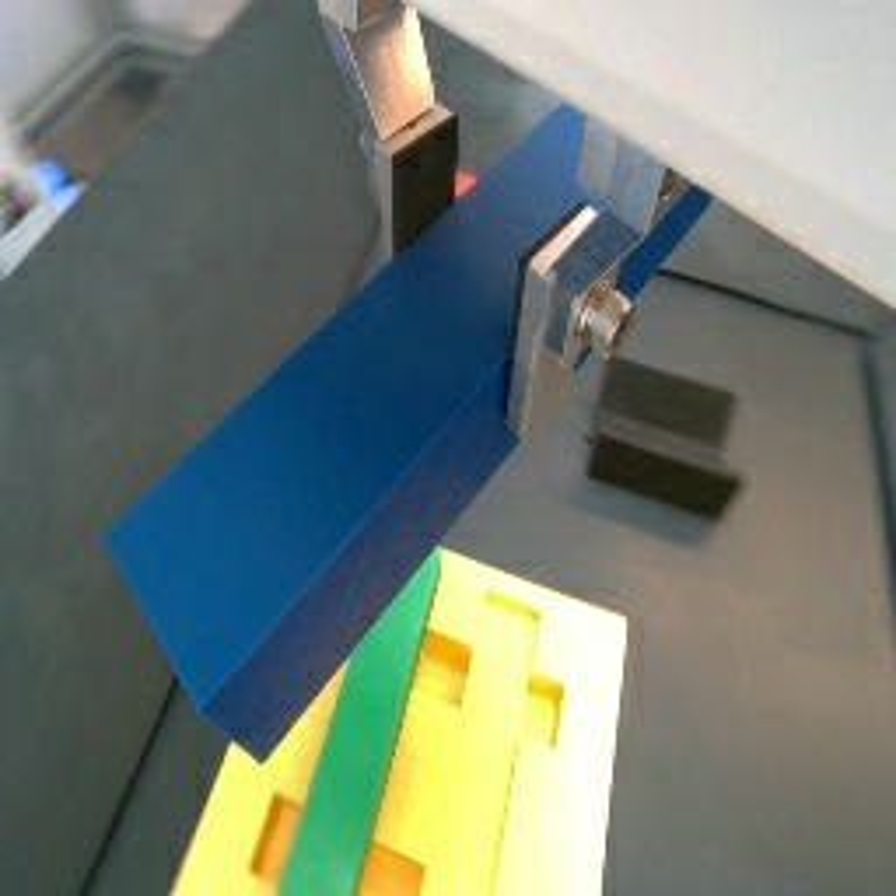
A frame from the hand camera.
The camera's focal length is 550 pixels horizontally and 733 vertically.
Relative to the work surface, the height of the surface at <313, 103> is 9.9 cm.
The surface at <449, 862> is 4.9 cm above the work surface.
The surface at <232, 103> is 14.1 cm above the work surface.
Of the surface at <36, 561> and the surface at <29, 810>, the surface at <29, 810> is lower.
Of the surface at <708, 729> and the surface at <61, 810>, the surface at <61, 810> is higher.
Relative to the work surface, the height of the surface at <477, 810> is 4.9 cm.
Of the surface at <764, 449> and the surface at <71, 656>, the surface at <71, 656> is higher.
